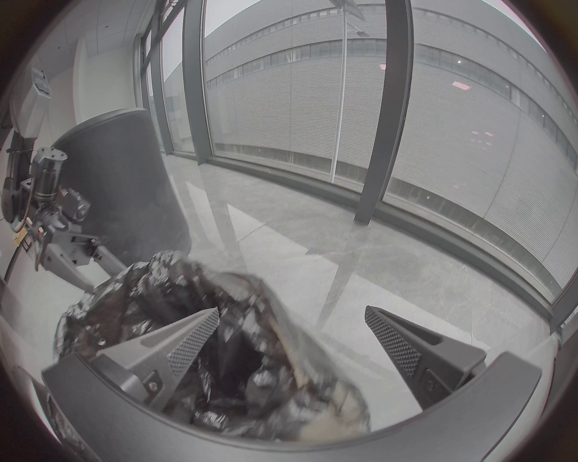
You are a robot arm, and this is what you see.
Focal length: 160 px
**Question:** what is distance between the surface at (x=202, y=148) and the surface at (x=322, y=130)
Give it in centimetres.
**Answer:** 115.0cm

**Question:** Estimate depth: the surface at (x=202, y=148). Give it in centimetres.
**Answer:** 121.4cm

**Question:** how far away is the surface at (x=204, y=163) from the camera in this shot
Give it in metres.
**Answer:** 1.307m

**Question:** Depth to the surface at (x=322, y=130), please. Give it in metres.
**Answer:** 0.632m

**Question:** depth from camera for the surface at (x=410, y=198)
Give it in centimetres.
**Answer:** 53.2cm

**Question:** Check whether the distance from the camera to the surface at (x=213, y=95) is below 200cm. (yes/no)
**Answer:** yes

